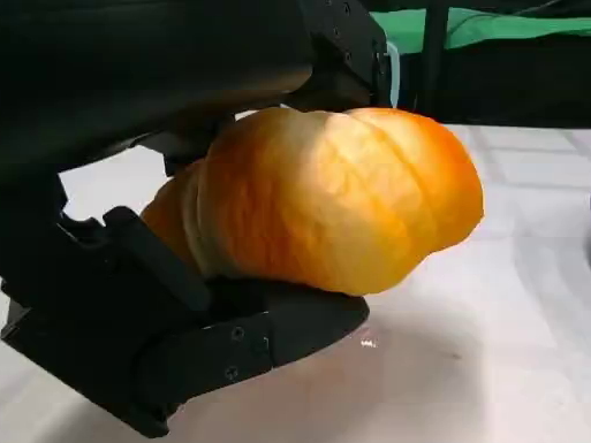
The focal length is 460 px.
Q: Judge whether the spot at column 39, row 380 lies more than 4.8 inches away from the camera.
A: Yes.
Q: Is there a white table in view?
A: Yes.
Q: I want to know how far the bread located at column 327, row 200 is from the camera. Give it in inches. A rough figure will do.
A: 4 inches.
Q: How far away does the spot at column 574, row 165 sit from the point where this was shot, in inches? A rough figure will do.
A: 14 inches.
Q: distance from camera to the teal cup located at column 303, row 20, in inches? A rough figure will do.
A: I don't see the teal cup anywhere in the frame.
